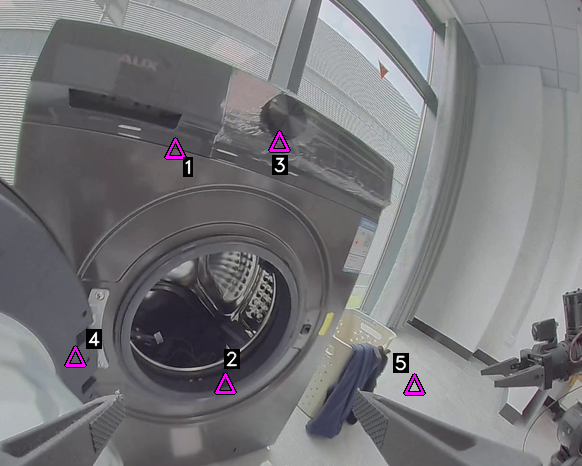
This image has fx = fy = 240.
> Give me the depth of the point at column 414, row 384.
The point at column 414, row 384 lies at roughly 123.4 centimetres from the camera.
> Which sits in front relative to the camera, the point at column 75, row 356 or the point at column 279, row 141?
The point at column 75, row 356 and the point at column 279, row 141 differ in depth, and the closer of them is the point at column 75, row 356.
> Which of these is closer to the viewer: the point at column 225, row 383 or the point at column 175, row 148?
Of the point at column 225, row 383 and the point at column 175, row 148, the camera is closer to the point at column 175, row 148.
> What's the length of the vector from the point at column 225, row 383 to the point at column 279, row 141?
The point at column 225, row 383 and the point at column 279, row 141 are 43.2 centimetres apart.
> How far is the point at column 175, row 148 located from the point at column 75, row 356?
As the crow flies, the point at column 175, row 148 to the point at column 75, row 356 is 24.9 centimetres.
